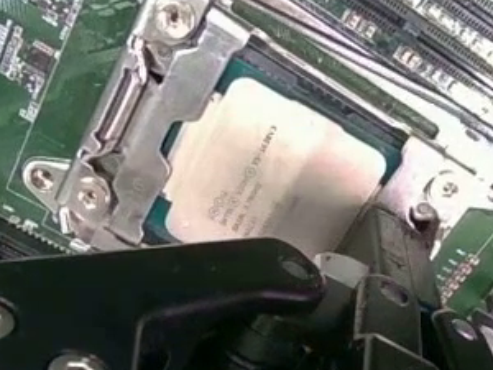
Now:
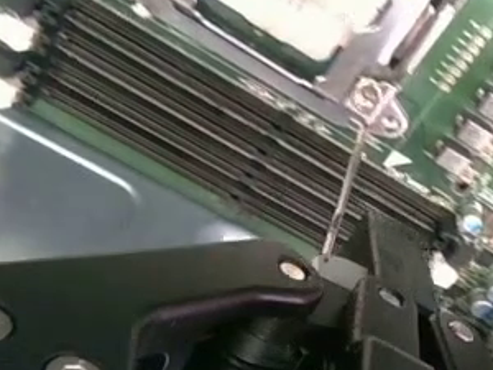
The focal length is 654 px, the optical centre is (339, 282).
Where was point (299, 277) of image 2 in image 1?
on the gripper
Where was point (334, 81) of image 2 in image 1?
hidden
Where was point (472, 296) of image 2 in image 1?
out of view
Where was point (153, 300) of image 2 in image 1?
on the gripper
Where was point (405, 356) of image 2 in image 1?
on the gripper
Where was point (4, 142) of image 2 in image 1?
out of view
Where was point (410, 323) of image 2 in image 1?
on the gripper
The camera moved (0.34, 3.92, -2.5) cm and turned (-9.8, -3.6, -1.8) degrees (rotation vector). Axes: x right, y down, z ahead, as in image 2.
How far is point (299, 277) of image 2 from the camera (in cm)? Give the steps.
Match in image 1: it moves with the camera, so can't triangulate
Depth ≈ 11.4 cm
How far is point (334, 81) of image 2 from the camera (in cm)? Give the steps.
Match in image 1: hidden, so can't triangulate
Depth ≈ 19.4 cm
